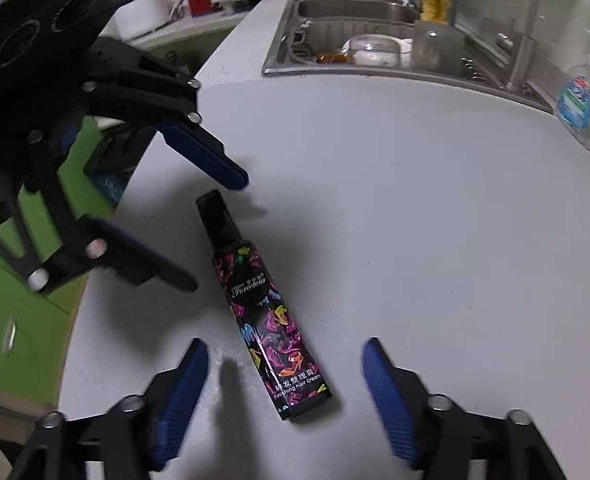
### Which lies at the greater depth: the steel sink at (379, 70) or the spot at (400, 137)?
The steel sink at (379, 70)

### What distance is the spot at (416, 263) from the camera at, in mm?
148 mm

### In this picture, how far from the camera is the smooth matt counter at (451, 259), in mm?
148 mm

### Which one is less deep in the scene, the spot at (436, 137) or the box at (272, 331)?
The box at (272, 331)

### Work out which of the spot at (261, 30) and the spot at (486, 89) is closer to the camera.
The spot at (486, 89)

### depth from camera for the spot at (182, 337)
Answer in mm.
134 mm

### Could you estimate how far the spot at (209, 318) is from the camera, in mm?
139 mm

